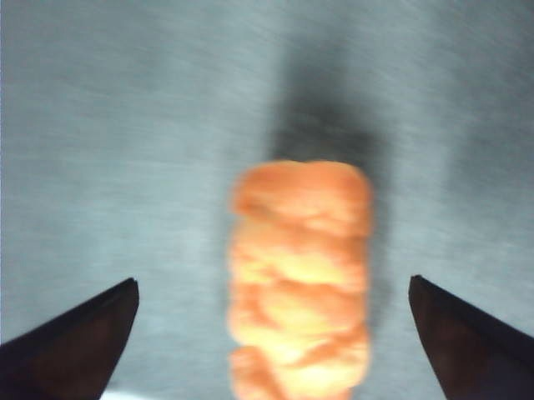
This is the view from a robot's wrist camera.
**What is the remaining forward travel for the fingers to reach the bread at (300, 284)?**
The gripper's remaining advance to be level with the bread at (300, 284) is 0.4 inches.

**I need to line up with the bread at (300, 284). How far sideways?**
The lateral shift required before the jaws line up with the bread at (300, 284) is 0.3 inches right.

